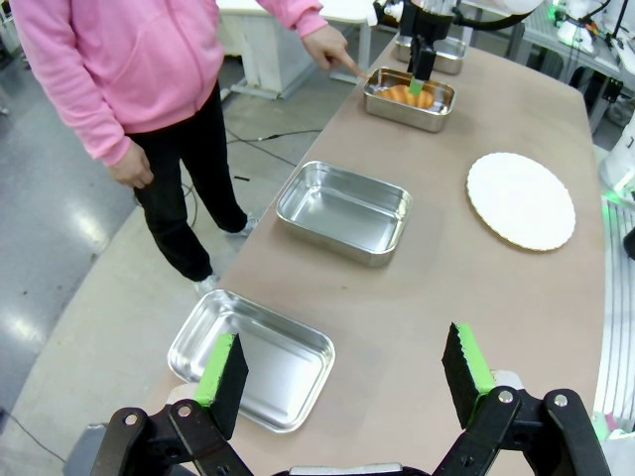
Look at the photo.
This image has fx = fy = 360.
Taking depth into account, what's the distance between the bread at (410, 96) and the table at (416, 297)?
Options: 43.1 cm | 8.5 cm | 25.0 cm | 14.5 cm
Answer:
43.1 cm
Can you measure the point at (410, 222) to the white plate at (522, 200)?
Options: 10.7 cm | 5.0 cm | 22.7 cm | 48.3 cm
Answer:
22.7 cm
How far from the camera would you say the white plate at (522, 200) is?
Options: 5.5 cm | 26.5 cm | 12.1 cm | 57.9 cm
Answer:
57.9 cm
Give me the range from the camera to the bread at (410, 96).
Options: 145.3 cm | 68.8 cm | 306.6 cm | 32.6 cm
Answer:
68.8 cm
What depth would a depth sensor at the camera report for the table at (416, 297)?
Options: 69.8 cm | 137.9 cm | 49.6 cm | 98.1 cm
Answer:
49.6 cm
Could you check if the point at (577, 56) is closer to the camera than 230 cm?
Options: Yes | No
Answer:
Yes
